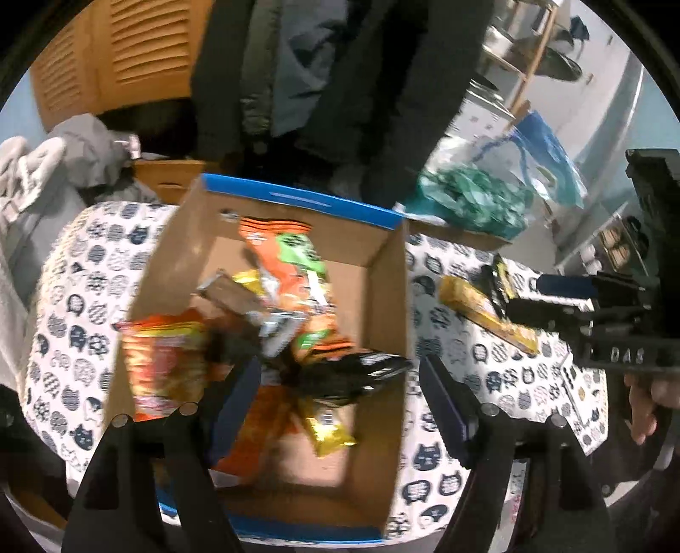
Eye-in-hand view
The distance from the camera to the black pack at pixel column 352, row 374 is 18 centimeters.
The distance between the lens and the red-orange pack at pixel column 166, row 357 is 13 centimeters.
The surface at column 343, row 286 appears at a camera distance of 34 centimeters.
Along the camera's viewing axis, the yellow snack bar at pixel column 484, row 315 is 33 centimeters out.
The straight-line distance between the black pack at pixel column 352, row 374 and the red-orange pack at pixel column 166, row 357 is 13 centimeters.
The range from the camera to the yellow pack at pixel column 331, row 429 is 23 centimeters.
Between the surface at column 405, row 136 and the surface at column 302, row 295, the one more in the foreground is the surface at column 302, row 295.
